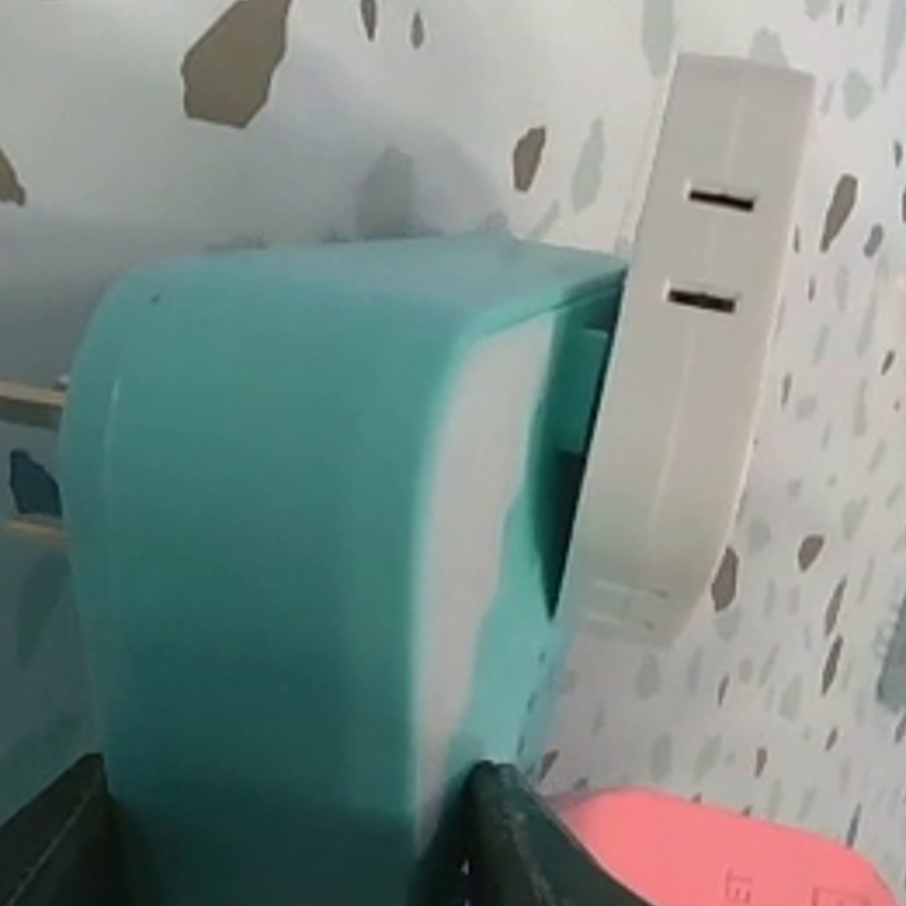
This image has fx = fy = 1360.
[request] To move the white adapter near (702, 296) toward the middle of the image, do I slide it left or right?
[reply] Left.
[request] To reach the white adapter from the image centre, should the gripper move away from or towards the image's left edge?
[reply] Away from.
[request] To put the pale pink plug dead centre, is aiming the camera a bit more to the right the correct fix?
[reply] Yes.
